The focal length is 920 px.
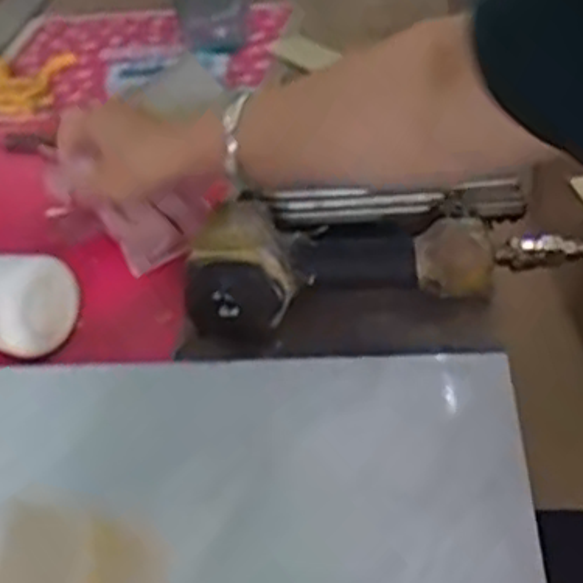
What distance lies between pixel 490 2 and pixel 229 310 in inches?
10.47

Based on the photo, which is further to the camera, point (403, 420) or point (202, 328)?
point (202, 328)

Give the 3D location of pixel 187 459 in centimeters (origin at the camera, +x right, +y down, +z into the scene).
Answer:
(-5.7, 9.2, 51.3)

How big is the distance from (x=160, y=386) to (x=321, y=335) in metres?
0.106

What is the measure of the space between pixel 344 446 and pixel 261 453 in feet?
0.150

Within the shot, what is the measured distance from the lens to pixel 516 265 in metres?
0.593

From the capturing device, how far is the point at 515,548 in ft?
1.444

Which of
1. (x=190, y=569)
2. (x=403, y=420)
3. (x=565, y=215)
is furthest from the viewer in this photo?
(x=565, y=215)

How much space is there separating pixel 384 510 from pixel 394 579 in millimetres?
43

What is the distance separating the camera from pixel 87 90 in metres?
0.978

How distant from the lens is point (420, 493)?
48.0 centimetres

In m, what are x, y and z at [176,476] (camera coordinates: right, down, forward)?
(-0.061, 0.099, 0.499)

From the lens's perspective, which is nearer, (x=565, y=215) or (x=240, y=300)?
(x=240, y=300)

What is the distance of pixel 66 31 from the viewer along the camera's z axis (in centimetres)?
116.2

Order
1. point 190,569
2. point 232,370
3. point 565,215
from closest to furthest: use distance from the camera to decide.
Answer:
point 190,569, point 232,370, point 565,215

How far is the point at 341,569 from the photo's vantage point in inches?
17.64

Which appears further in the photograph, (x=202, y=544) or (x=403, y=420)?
(x=403, y=420)

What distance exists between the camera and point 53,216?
0.762 meters

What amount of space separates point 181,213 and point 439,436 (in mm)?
278

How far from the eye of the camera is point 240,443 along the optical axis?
0.520 m

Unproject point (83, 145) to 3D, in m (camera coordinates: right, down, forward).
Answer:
(-0.152, -0.107, 0.673)

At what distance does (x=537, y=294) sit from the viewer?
1.017 meters

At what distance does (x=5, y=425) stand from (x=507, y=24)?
0.366 metres
